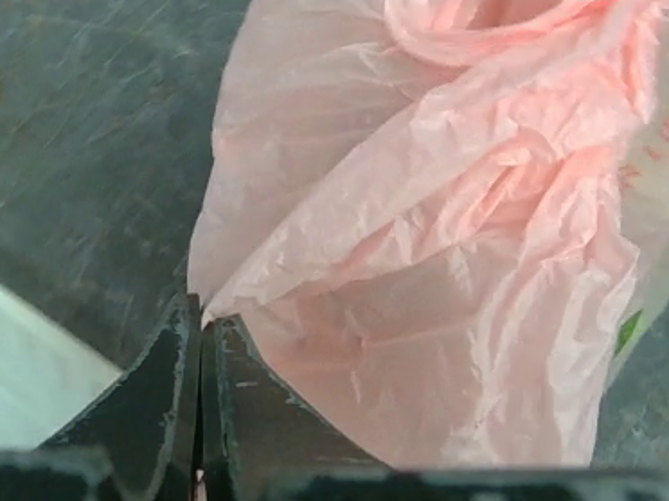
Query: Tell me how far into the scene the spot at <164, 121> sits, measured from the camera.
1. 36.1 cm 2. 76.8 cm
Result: 1.
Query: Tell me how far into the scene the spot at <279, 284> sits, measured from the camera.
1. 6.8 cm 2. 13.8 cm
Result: 2.
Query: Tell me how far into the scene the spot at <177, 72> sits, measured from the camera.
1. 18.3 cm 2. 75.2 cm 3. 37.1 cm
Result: 3.
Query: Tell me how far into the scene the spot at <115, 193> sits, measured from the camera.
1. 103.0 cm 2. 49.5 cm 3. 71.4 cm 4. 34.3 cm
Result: 4.
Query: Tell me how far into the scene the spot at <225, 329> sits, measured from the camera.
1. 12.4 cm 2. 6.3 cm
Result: 1.
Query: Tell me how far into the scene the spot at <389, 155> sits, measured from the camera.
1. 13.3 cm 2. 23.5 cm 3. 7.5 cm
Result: 1.
